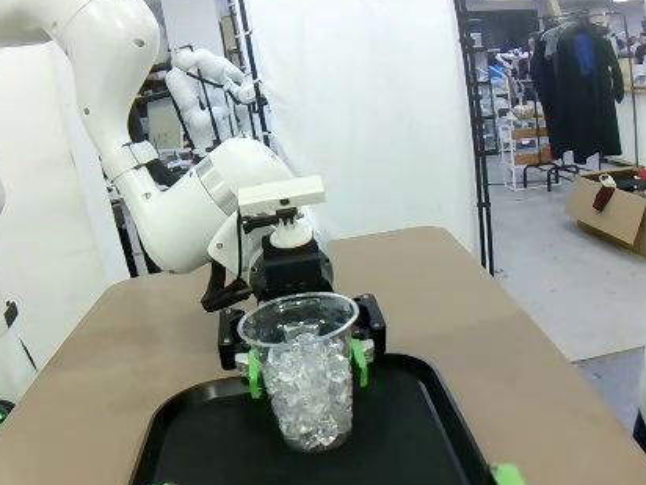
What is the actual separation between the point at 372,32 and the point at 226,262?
2.042 metres

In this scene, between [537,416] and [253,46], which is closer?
[537,416]

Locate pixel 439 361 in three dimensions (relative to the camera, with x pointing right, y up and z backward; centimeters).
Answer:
(10.8, -10.7, -50.7)

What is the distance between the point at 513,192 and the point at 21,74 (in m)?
4.095

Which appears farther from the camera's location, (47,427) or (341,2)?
(341,2)

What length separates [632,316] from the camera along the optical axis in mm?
2361

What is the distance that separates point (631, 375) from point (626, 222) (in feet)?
4.994

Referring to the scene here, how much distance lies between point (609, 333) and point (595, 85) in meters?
2.468

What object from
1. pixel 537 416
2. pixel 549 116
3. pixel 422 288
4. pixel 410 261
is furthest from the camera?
pixel 549 116

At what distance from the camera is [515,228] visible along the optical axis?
12.578ft

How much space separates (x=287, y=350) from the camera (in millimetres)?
389

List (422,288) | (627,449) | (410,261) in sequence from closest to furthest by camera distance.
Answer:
(627,449) → (422,288) → (410,261)

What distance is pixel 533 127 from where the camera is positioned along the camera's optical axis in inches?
194.63

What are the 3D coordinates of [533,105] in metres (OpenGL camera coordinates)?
(1.924, 1.272, -4.910)

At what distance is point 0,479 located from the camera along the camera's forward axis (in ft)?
1.422

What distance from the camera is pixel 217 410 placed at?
1.619ft

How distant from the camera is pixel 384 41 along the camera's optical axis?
2352 mm

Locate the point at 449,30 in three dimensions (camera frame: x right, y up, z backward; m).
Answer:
(0.552, 0.923, -2.338)

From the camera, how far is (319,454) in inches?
15.94

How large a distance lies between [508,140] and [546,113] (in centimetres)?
75.7

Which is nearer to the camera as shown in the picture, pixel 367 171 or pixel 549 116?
pixel 367 171

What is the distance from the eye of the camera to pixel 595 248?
3.227 metres

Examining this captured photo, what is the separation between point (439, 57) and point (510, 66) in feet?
9.841
